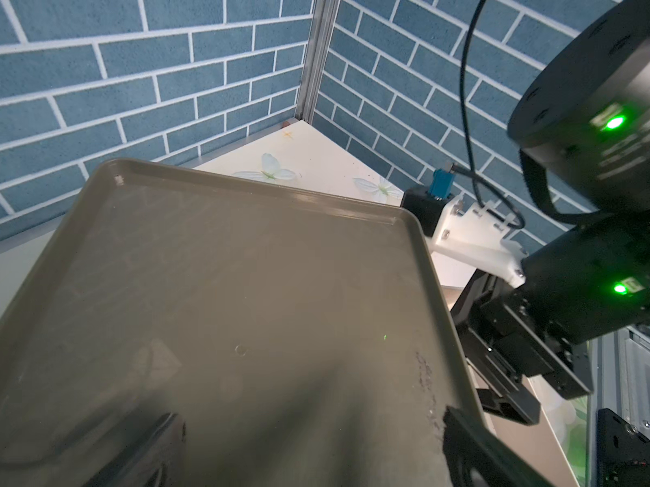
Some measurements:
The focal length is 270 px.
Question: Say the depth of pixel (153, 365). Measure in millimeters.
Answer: roughly 103 millimeters

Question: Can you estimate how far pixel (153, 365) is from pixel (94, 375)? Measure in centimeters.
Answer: roughly 2.0 centimeters

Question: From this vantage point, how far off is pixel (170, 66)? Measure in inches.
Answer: roughly 14.9 inches

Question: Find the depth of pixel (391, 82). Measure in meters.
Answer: roughly 0.558 meters

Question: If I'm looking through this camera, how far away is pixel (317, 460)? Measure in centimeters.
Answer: roughly 9.8 centimeters

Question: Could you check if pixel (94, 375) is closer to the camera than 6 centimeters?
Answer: no

